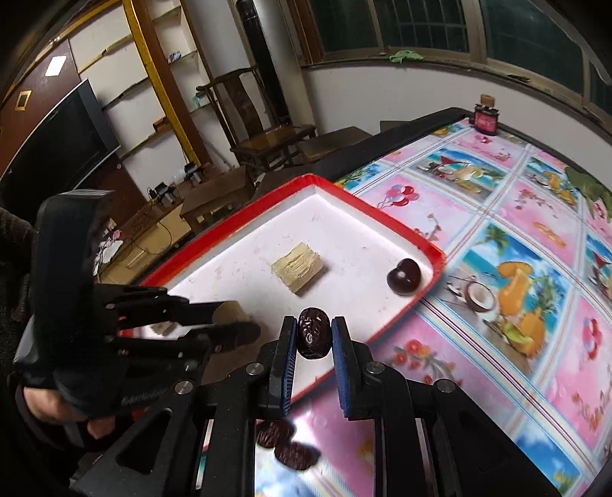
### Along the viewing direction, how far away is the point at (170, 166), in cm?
The depth is 154.2 cm.

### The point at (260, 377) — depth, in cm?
7.6 cm, roughly.

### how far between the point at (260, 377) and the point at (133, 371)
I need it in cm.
~7.3 cm

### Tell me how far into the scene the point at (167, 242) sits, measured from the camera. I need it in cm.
Somewhere near 147.0 cm.

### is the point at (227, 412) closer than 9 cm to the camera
Yep.

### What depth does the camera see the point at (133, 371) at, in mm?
Its depth is about 83 mm.

